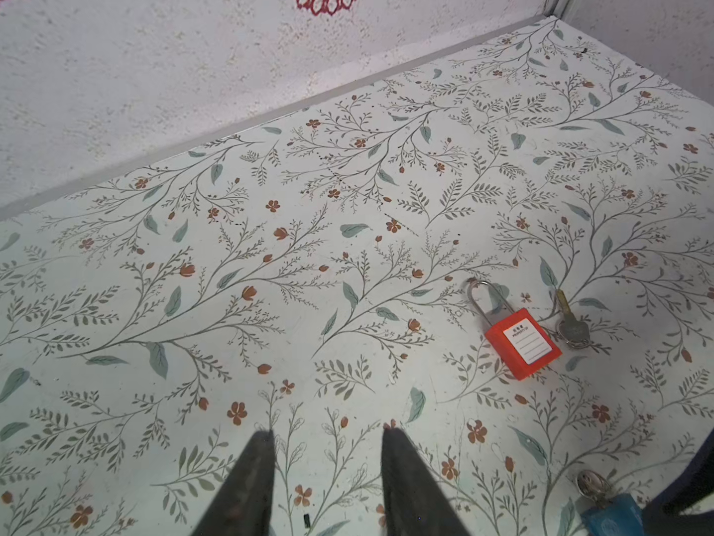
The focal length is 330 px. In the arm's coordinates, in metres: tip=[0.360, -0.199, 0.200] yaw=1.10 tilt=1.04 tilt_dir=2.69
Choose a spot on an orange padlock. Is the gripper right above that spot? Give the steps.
Orange padlock: pixel (521, 342)
Where the gripper would land: (333, 474)
Gap right in the image: about 0.164 m
Gap up in the image: about 0.088 m
Image right, in the arm's axes = (cos(yaw), sin(yaw)) = (cos(1.10), sin(1.10)) = (0.454, 0.891)
Image up, in the arm's axes = (-sin(yaw), cos(yaw)) = (-0.891, 0.454)
Move = gap right * image right + gap up * image up = 0.164 * (0.454, 0.891) + 0.088 * (-0.891, 0.454) = (-0.004, 0.186) m
Goal = tip + move = (0.360, -0.199) + (-0.004, 0.186) = (0.356, -0.013) m
Length of the move = sqrt((-0.004)^2 + 0.186^2) = 0.186 m
Lined up (within 0.02 m)? 0.186 >= 0.02, so no
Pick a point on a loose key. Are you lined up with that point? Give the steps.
Loose key: pixel (571, 325)
Where the gripper would land: (333, 474)
Gap right in the image: about 0.224 m
Gap up in the image: about 0.108 m
Image right, in the arm's axes = (cos(yaw), sin(yaw)) = (cos(1.10), sin(1.10)) = (0.454, 0.891)
Image up, in the arm's axes = (-sin(yaw), cos(yaw)) = (-0.891, 0.454)
Move = gap right * image right + gap up * image up = 0.224 * (0.454, 0.891) + 0.108 * (-0.891, 0.454) = (0.005, 0.249) m
Goal = tip + move = (0.360, -0.199) + (0.005, 0.249) = (0.365, 0.050) m
Length of the move = sqrt(0.005^2 + 0.249^2) = 0.249 m
Lined up (within 0.02 m)? 0.249 >= 0.02, so no
